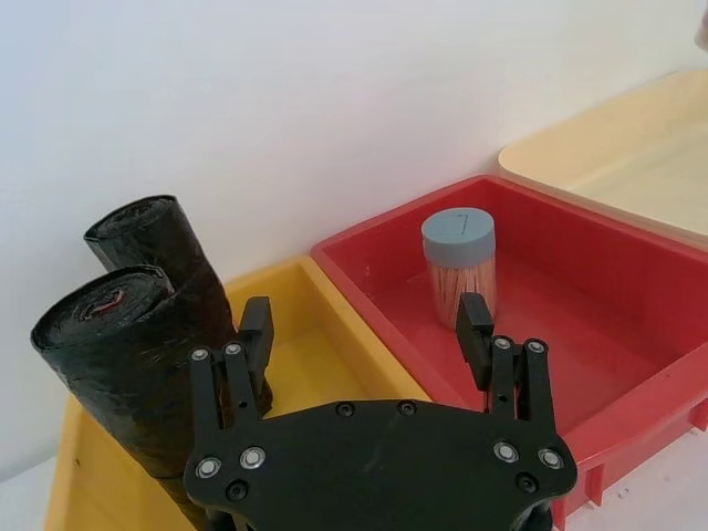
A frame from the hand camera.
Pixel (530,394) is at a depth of 13.1 centimeters.
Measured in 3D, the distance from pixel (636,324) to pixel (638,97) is 32.7 centimeters.
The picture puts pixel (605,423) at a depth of 18.2 centimeters.
